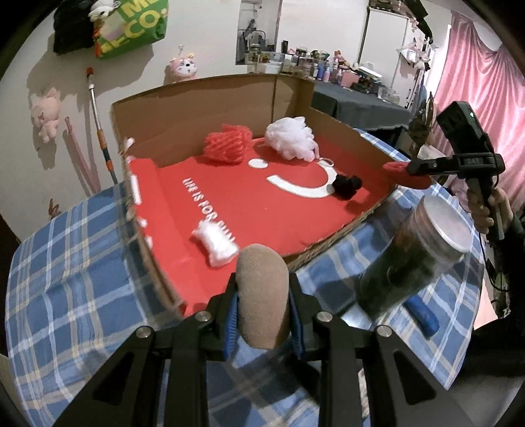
(1) What is the position of the tan sponge expressed in the camera frame? Axes: x right, y forward, z up. Answer in centimetres.
Solution: [0.0, 9.2, -3.2]
(2) Along the camera axes (x right, y forward, z up), how far is the black pom-pom from the camera in each direction? Give signed values in centimetres.
Solution: [12.4, 27.8, 6.3]
(3) From the gripper camera's point of view, where exactly is the small white fluffy wad? Please answer with x, y, z in centimetres using the axes x right, y forward, z up.
Solution: [-4.7, 19.6, -1.5]
(4) In the camera's frame, with x right, y forward, z up, what is the (x, y, z) position of the red netted puff in centimetres?
Solution: [-5.6, 29.0, 12.9]
